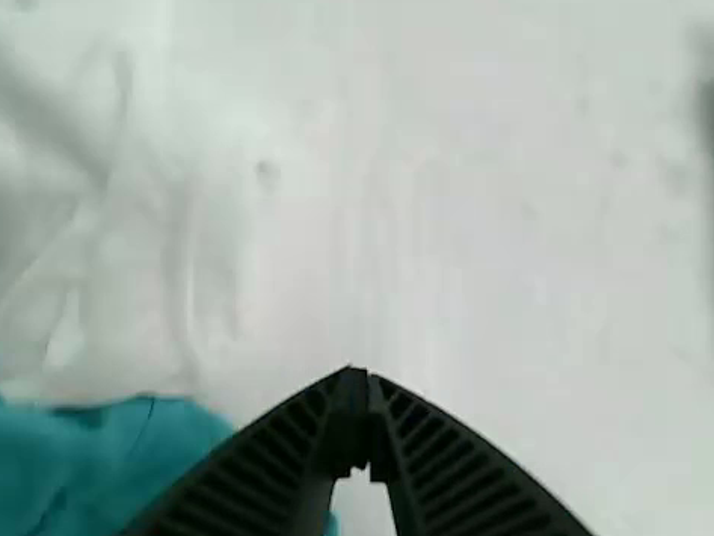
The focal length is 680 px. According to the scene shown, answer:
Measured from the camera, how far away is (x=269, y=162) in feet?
0.869

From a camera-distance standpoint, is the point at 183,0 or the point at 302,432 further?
the point at 183,0

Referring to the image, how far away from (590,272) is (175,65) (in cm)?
17.5

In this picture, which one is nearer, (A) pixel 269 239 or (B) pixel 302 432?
(B) pixel 302 432

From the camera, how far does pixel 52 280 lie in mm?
239

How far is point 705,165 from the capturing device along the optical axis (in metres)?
0.239

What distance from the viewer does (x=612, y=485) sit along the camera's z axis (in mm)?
256

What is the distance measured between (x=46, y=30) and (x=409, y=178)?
13.3 cm

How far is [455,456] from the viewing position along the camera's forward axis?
10.2 centimetres

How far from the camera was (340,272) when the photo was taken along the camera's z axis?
0.870 ft

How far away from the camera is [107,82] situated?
222mm

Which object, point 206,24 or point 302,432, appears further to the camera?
point 206,24

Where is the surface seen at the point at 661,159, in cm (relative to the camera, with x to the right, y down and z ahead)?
(11.0, -3.9, 24.1)

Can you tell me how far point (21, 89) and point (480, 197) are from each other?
0.519 feet

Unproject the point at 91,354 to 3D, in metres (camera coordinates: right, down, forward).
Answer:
(-0.089, 0.029, 0.234)

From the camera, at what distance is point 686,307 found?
9.64 inches

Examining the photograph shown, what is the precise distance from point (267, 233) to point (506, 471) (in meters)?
0.184
